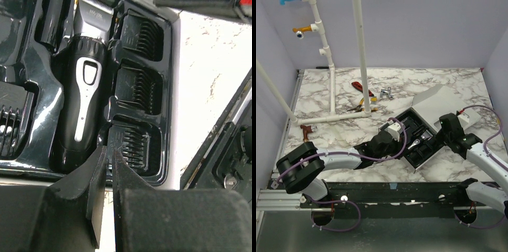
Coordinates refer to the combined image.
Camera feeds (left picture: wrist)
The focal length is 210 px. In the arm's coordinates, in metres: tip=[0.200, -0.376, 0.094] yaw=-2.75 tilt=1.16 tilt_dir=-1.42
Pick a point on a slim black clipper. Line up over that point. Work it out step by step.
Slim black clipper: pixel (84, 89)
Going straight down, the gripper lands at: (93, 157)
Gap right in the image ≈ -0.009 m
Gap up in the image ≈ 0.060 m
Image right, in the arm's axes = (cos(yaw), sin(yaw)) = (cos(-2.75), sin(-2.75)) = (-0.924, -0.382)
Image up, in the arm's axes = (-sin(yaw), cos(yaw)) = (0.382, -0.924)
Move = gap right · image right + gap up · image up = -0.009 · (-0.924, -0.382) + 0.060 · (0.382, -0.924) = (0.031, -0.052) m
New position = tip + move = (0.200, -0.376) + (0.031, -0.052) = (0.231, -0.428) m
Length of the move = √(0.031² + (-0.052)²) = 0.061 m
Lined up before the move (within 0.02 m)? 0.061 ≥ 0.02, so no
